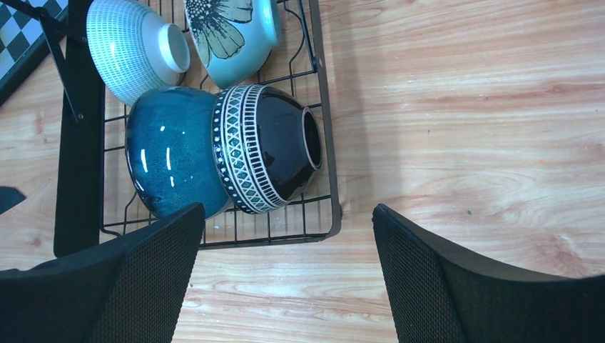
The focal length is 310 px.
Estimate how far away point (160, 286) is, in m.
0.104
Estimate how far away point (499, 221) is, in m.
0.264
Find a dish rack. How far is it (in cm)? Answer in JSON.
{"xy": [99, 204], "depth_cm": 35.6}
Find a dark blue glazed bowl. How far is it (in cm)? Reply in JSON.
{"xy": [169, 133], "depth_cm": 21.7}
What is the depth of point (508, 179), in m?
0.267
